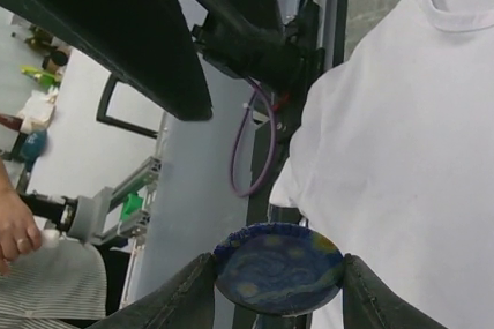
would the round dark-blue brooch travel farther from the camera or closer to it on its way to the cloth at <493, 166>?

Farther.

Taking the cloth at <493, 166> as the fixed target, in which direction, right or left, must the round dark-blue brooch travel within the frame?

Right.

Assuming the cloth at <493, 166> stays put, should the round dark-blue brooch be carried down or up in the picture to reach it?

Up.

